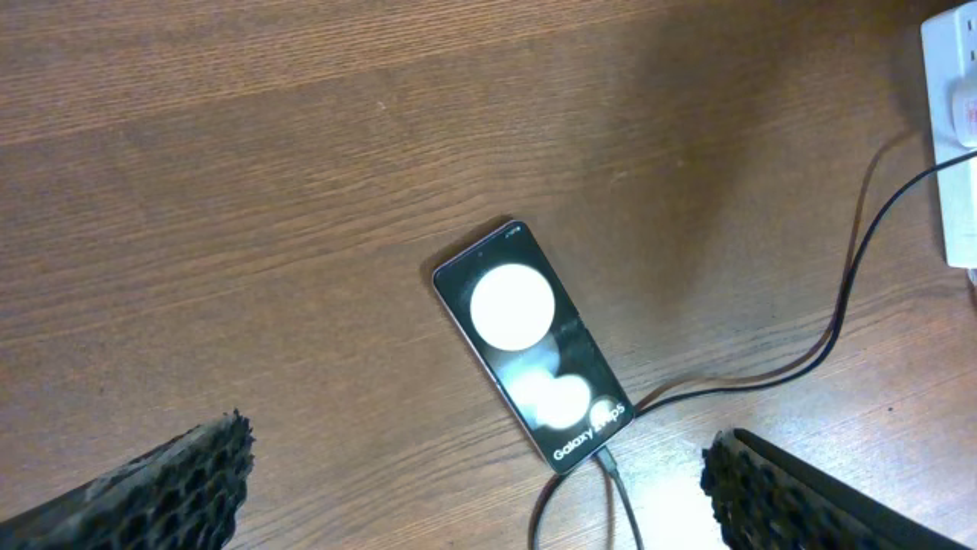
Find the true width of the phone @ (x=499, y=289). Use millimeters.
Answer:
About 70mm.
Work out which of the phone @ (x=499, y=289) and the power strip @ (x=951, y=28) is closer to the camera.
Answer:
Should be the phone.
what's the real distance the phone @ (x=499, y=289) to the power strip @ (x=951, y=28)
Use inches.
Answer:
~15.9in
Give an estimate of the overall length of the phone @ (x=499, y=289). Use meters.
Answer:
It measures roughly 0.163m.
